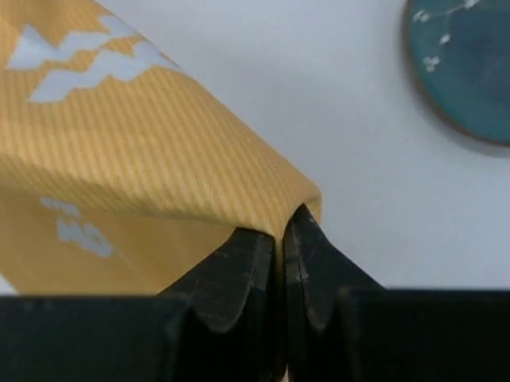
<question>Find the left/right offset of the cloth at <123, 149> relative to the tips of the gripper. Roughly is fine. Write numbers in words.</question>
<answer>four centimetres to the left</answer>
<question>Guess how far the cloth at <123, 149> is from the lens. Roughly is fine. Write numbers in words.</question>
<answer>thirteen centimetres</answer>
